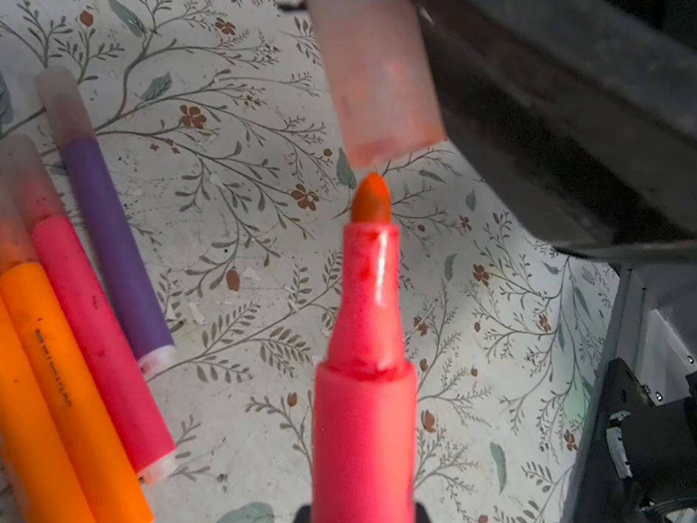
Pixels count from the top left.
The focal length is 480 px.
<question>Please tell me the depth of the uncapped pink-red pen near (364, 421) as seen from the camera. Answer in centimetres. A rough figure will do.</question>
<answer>6</answer>
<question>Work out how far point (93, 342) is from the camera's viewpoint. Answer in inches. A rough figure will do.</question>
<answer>7</answer>
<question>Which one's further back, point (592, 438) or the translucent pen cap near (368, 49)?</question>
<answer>point (592, 438)</answer>
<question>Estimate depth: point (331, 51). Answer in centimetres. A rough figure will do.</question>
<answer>7</answer>
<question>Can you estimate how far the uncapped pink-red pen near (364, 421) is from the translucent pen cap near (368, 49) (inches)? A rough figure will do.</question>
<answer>2</answer>
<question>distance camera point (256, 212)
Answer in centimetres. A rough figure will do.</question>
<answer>26</answer>
